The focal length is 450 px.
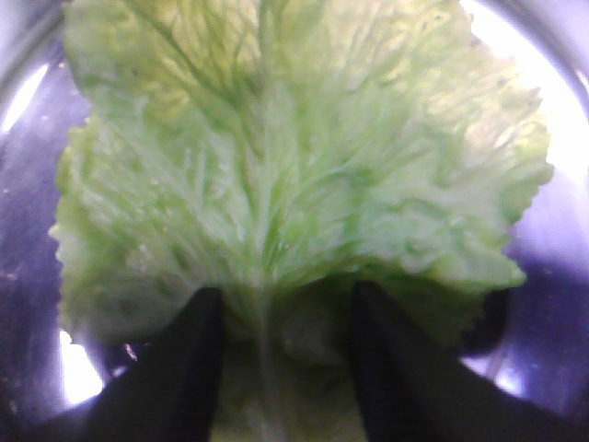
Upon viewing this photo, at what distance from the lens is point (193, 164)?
0.104 metres

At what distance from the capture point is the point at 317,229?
106 mm

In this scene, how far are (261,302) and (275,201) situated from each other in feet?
0.080

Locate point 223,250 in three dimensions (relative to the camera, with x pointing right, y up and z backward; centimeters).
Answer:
(-1.4, -1.2, -10.7)

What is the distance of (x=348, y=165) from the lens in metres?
0.104

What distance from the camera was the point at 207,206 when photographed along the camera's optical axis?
0.105 meters

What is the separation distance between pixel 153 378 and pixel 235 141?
5.2cm

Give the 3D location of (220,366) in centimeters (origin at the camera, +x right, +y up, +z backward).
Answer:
(-1.5, -4.0, -11.0)

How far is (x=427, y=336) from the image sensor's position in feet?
0.298

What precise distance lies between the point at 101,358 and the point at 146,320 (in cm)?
2.0

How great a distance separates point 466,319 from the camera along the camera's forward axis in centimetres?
11.0

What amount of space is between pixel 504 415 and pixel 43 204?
10.8 cm

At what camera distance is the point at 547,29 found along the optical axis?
110mm

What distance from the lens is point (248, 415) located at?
0.367 feet

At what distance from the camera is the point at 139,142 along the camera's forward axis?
0.102m

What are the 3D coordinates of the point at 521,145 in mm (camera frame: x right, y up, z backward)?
(52, 12, -102)

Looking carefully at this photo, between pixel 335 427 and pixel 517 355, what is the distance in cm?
5.1
